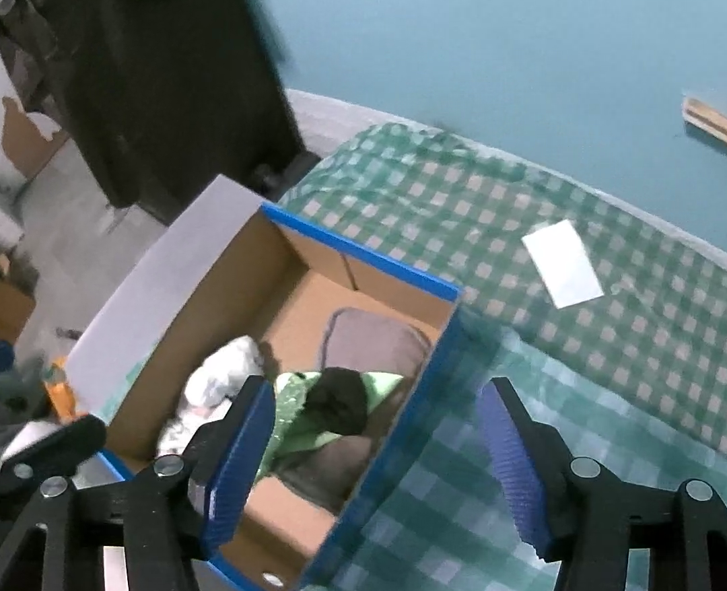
> The spot at <200, 132> vs the spot at <64, 484>: how much deeper into the scene is the first (inches)?
34.6 in
> The spot at <608, 36> — depth (inches)?
19.0 in
> Is the spot at <207, 287> nearer than 10 in to the camera or not? True or false?
False
> How far away from the viewer does the spot at <369, 437> sit (inches)?
13.8 in
> Which of the spot at <528, 264> and the spot at <52, 342> is the camera farther from?
The spot at <52, 342>
> Judging from the image, how far is the spot at <369, 437> from the spot at <528, 264> (inches)?
23.2 in
